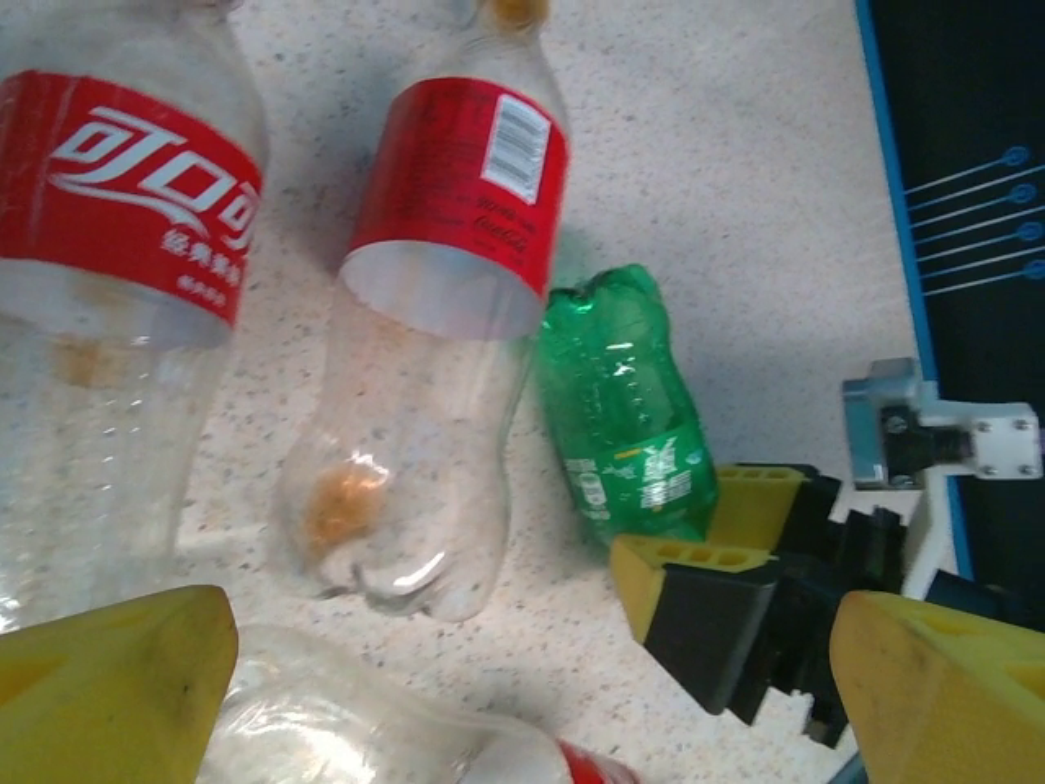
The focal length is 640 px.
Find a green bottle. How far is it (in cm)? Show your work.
Position in the image: (622, 417)
Edge pixels: (553, 436), (690, 394)
Size in pixels = √((690 − 553)² + (436 − 394)²) = 143 px
Actual size ≈ 6.0 cm
Distance = focal length × actual size ÷ size in pixels = 640 × 6.0 ÷ 143 = 26.9 cm
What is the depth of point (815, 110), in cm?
53.4
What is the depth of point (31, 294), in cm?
13.0
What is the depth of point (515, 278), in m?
0.20
